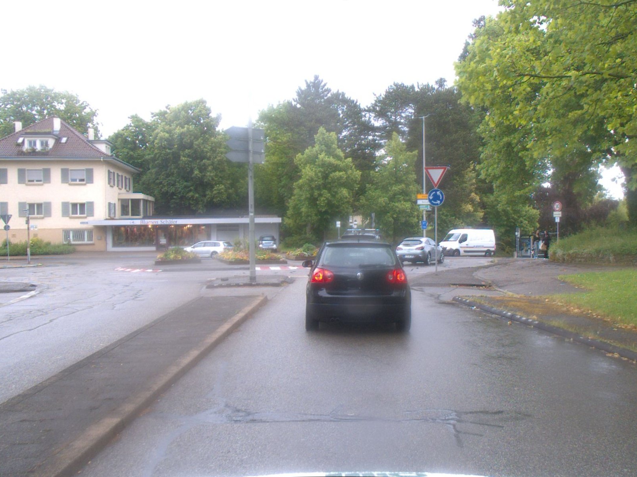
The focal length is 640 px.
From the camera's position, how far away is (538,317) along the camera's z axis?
449 inches

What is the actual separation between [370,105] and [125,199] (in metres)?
30.3

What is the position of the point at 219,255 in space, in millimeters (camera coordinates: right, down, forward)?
(-6247, 1013, 40765)

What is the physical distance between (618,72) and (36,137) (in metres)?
64.2

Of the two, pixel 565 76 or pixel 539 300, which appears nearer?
pixel 565 76

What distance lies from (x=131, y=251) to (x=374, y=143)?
28.6 metres

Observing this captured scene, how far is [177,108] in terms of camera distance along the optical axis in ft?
264

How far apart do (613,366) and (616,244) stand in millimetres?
19584

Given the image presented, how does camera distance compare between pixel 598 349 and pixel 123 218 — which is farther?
pixel 123 218

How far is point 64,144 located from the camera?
66988mm

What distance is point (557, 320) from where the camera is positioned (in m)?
10.6

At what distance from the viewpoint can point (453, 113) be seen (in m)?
70.0

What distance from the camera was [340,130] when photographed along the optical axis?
70322 mm

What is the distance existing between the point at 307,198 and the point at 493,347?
4882 centimetres

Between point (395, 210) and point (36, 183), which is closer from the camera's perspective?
point (395, 210)

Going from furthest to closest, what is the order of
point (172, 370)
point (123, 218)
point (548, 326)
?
1. point (123, 218)
2. point (548, 326)
3. point (172, 370)

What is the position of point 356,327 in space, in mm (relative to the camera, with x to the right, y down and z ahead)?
(634, 1408, 10627)

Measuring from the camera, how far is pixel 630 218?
30979 mm

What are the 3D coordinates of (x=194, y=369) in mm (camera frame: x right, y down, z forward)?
(-1396, 1412, 7294)

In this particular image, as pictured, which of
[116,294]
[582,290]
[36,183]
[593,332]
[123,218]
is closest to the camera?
[593,332]

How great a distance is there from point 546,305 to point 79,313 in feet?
32.3

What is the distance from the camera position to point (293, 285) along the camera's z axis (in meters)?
20.2

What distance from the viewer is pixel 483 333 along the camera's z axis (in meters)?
10.2
